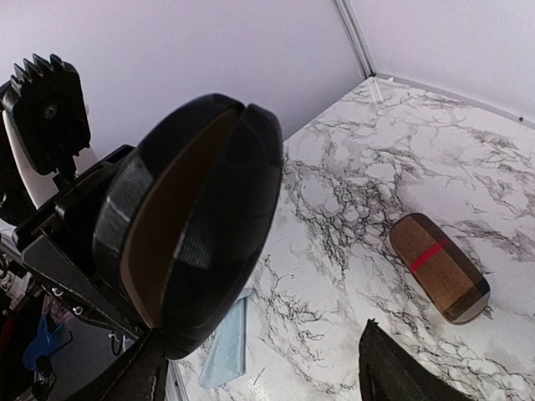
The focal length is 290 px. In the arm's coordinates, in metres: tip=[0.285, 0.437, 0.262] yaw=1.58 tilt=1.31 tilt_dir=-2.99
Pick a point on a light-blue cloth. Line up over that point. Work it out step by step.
Light-blue cloth: pixel (223, 367)
Going straight down, the gripper lands at: (371, 395)
Gap right in the picture ~ -0.194 m
Gap up in the picture ~ 0.067 m
Picture right, in the arm's axes = (cos(yaw), sin(yaw)) = (cos(1.58), sin(1.58)) = (-0.009, 1.000)
Picture up, in the arm's axes = (-sin(yaw), cos(yaw)) = (-1.000, -0.009)
Move = gap right * picture right + gap up * picture up = -0.194 * (-0.009, 1.000) + 0.067 * (-1.000, -0.009) = (-0.065, -0.195) m
New position = tip + move = (0.285, 0.437) + (-0.065, -0.195) = (0.220, 0.242) m
Length of the move = sqrt((-0.065)**2 + (-0.195)**2) = 0.206 m
Lined up to begin with (within 0.02 m)? 0.206 >= 0.02, so no
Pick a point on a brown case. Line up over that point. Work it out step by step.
Brown case: pixel (446, 275)
Going straight down, the gripper lands at: (371, 395)
Gap right in the picture ~ 0.112 m
Gap up in the picture ~ 0.097 m
Picture right, in the arm's axes = (cos(yaw), sin(yaw)) = (cos(1.58), sin(1.58)) = (-0.009, 1.000)
Picture up, in the arm's axes = (-sin(yaw), cos(yaw)) = (-1.000, -0.009)
Move = gap right * picture right + gap up * picture up = 0.112 * (-0.009, 1.000) + 0.097 * (-1.000, -0.009) = (-0.098, 0.111) m
New position = tip + move = (0.285, 0.437) + (-0.098, 0.111) = (0.187, 0.548) m
Length of the move = sqrt((-0.098)**2 + 0.111**2) = 0.148 m
Lined up to begin with (within 0.02 m)? 0.148 >= 0.02, so no
